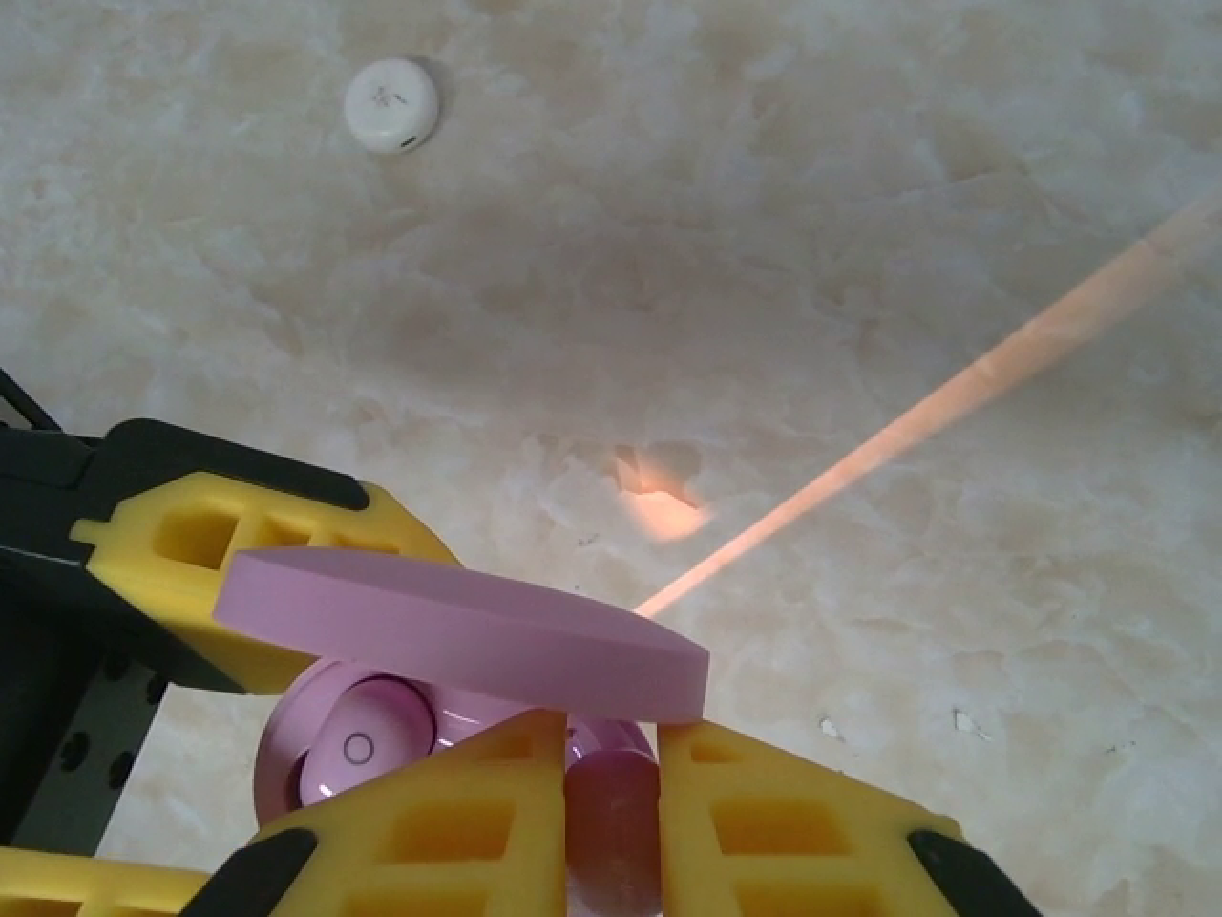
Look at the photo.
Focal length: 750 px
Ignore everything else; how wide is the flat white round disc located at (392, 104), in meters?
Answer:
0.049 meters.
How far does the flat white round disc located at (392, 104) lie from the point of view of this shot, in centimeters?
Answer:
37.5 centimeters.
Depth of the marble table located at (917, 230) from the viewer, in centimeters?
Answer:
33.2 centimeters.
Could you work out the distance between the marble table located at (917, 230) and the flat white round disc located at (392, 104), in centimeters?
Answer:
26.2 centimeters.
